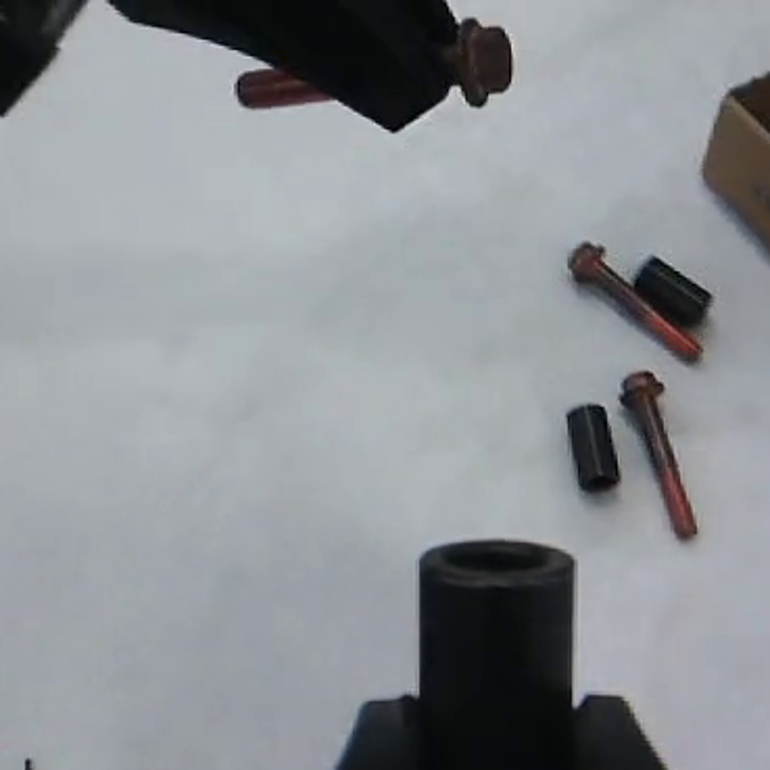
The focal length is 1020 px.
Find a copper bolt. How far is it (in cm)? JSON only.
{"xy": [589, 270], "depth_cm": 47.8}
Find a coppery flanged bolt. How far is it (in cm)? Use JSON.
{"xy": [641, 387], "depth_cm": 44.5}
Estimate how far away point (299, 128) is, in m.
0.526
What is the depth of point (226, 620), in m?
0.415
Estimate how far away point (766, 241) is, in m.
0.492
